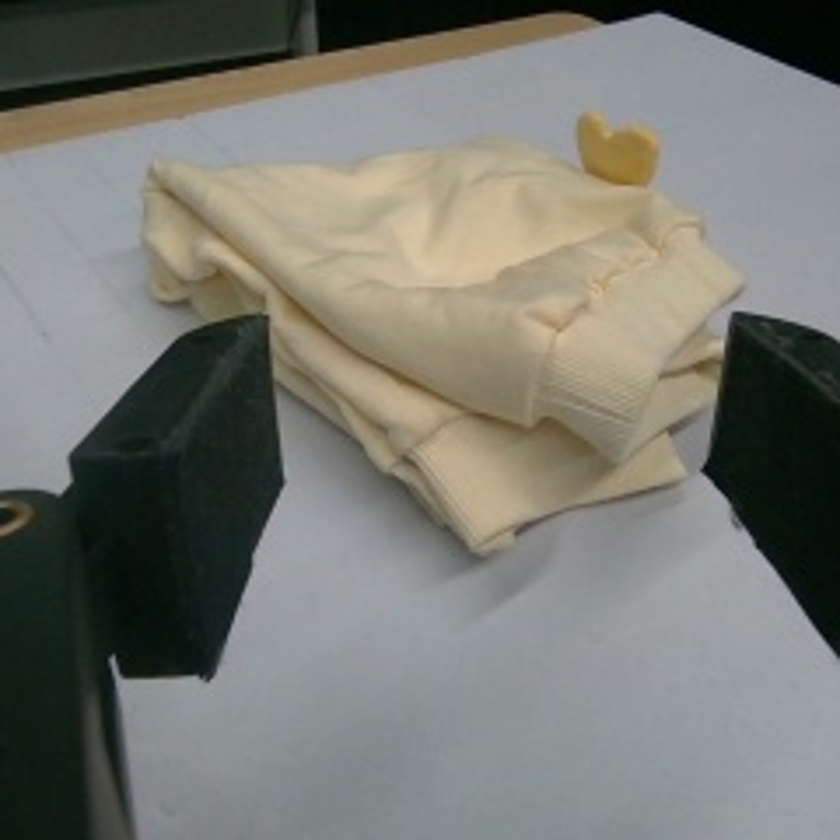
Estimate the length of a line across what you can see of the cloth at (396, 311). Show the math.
True span ≈ 20.0 cm
Opposite edges: (145, 223), (687, 414)
Span in pixels = √((687 - 145)² + (414 - 223)²) = 575 px
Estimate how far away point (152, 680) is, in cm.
17.7
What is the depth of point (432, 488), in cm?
20.4
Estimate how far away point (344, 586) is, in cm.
20.1
